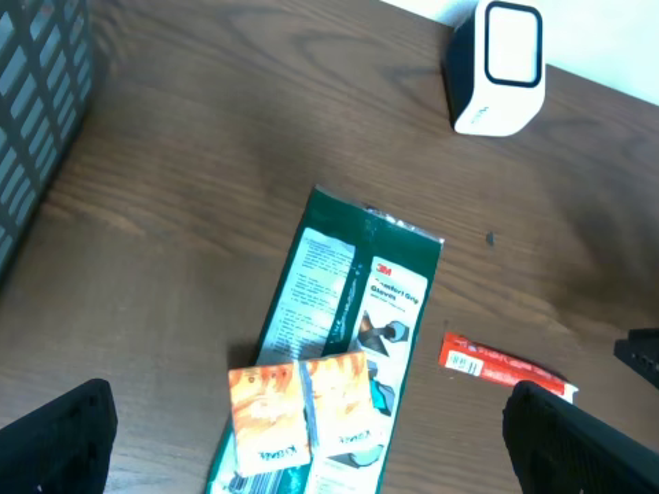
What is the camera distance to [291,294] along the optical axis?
39.3cm

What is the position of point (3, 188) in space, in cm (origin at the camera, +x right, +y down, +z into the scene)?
(-20.4, -3.7, 26.7)

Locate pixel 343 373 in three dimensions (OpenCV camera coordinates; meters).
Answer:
(0.011, 0.100, 0.351)

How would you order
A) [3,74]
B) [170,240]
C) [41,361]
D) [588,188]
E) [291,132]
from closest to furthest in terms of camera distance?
1. [3,74]
2. [41,361]
3. [170,240]
4. [291,132]
5. [588,188]

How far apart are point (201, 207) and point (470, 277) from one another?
27.6 cm

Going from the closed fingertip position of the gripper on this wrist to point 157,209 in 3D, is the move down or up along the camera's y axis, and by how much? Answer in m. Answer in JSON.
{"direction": "up", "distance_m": 0.067}

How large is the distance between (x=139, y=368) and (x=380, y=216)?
0.852 feet

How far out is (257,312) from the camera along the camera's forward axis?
387 millimetres

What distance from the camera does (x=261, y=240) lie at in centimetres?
40.7

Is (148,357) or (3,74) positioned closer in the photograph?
(3,74)

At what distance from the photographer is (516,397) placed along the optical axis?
0.307ft

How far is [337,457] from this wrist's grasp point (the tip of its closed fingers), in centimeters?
29.9

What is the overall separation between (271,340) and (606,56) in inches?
21.53

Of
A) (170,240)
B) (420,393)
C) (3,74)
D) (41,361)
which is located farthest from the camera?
(420,393)

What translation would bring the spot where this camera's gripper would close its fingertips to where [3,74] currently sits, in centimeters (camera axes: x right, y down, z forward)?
(-16.1, -12.2, 12.3)

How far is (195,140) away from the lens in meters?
0.416

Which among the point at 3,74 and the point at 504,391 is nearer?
the point at 3,74

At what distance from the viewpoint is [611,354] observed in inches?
19.27

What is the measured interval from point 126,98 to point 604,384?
559 millimetres

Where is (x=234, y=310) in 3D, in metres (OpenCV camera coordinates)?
(-0.083, 0.055, 0.381)

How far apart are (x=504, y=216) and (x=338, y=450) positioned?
311mm

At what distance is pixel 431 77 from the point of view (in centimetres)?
52.7

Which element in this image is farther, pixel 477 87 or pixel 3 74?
pixel 477 87

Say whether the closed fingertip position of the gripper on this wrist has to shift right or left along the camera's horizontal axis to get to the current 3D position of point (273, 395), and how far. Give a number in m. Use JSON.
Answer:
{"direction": "left", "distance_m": 0.036}

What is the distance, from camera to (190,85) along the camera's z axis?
0.430 meters

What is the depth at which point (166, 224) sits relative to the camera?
15.17 inches

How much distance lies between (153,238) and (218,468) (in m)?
0.195
